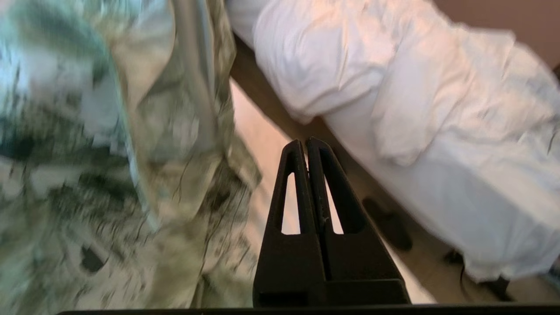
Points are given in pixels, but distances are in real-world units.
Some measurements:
line length the spot at x=389, y=234 to the spot at x=401, y=162: 48 centimetres.
distance from camera to the heaped duvet at x=437, y=110: 76 centimetres.
the spot at x=384, y=114 camera range: 80 centimetres.
measured depth of the spot at x=363, y=177: 120 centimetres.
depth order the spot at x=395, y=49 vs the spot at x=389, y=234 - farther: The spot at x=389, y=234.
the spot at x=401, y=162/the spot at x=457, y=278 farther from lens: The spot at x=457, y=278.
